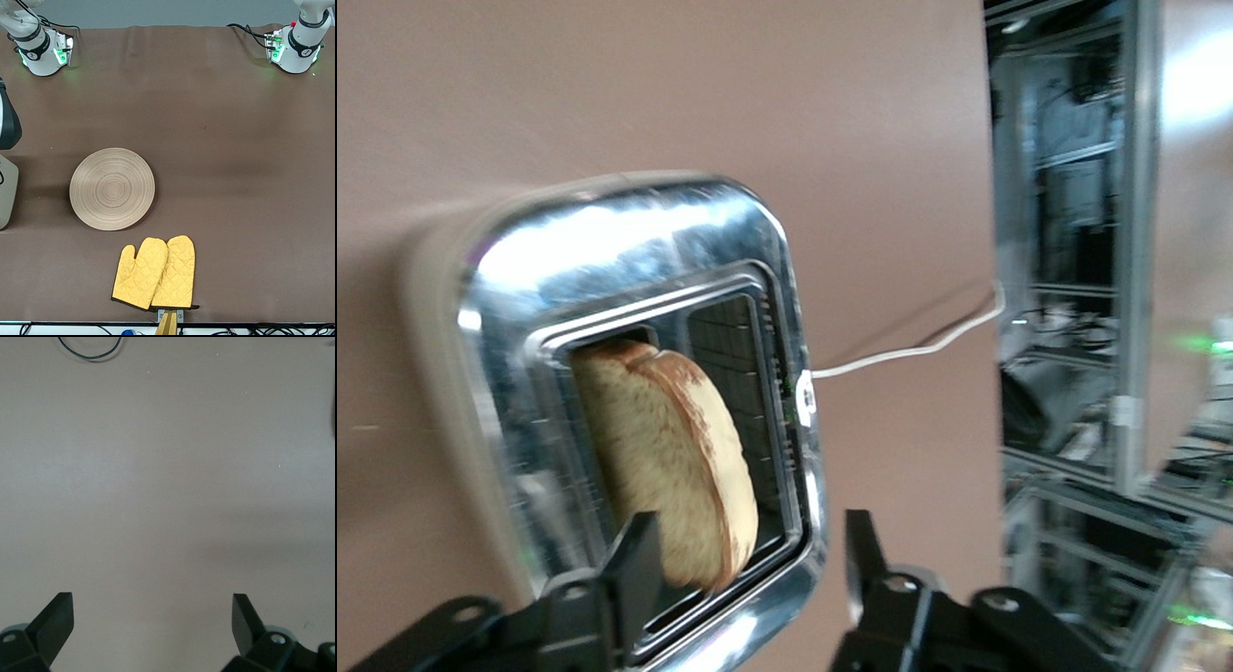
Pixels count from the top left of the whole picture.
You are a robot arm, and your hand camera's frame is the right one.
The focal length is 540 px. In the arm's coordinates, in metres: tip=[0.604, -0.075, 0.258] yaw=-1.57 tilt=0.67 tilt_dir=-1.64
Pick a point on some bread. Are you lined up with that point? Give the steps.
Bread: at (666, 476)
Where the gripper would land if lowered vertically: (681, 486)
Offset right in the image: about -0.001 m
Offset up in the image: about 0.001 m
Image right, in the arm's axes = (cos(yaw), sin(yaw)) = (cos(-1.57), sin(-1.57)) = (0.001, -1.000)
Image up, in the arm's axes = (-sin(yaw), cos(yaw)) = (1.000, 0.001)
Move = offset right * image right + offset up * image up = -0.001 * (0.001, -1.000) + 0.001 * (1.000, 0.001) = (0.001, 0.001) m
Target = tip + move = (0.604, -0.075) + (0.001, 0.001) = (0.605, -0.074) m
Distance to move = sqrt(0.001^2 + 0.001^2) = 0.001 m
Lined up (within 0.02 m)? 0.001 < 0.02, so yes
